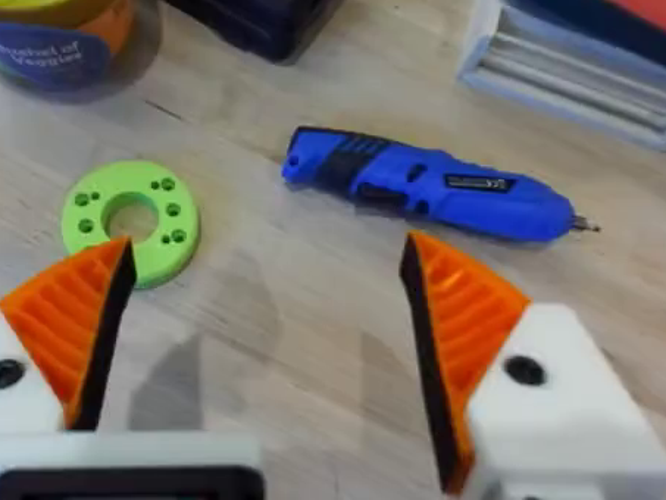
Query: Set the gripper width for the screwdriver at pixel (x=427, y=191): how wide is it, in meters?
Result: 0.05 m
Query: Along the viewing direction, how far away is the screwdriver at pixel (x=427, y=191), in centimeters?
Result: 36 cm
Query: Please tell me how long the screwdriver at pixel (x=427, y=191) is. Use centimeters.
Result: 23 cm
